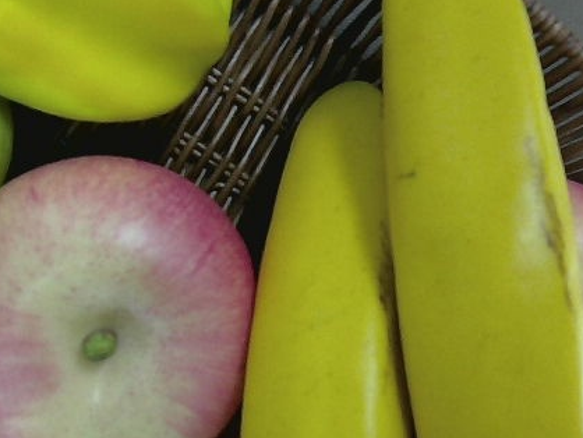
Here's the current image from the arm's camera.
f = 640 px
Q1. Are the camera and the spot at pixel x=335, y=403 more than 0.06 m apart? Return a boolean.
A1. True

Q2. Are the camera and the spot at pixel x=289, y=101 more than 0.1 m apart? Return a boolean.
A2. True

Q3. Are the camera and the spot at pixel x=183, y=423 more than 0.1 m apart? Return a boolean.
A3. True

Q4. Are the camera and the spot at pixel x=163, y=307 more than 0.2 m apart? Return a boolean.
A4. False

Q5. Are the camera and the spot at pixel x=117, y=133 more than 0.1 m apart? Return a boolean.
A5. True

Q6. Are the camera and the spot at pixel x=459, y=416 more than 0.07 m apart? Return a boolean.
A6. True

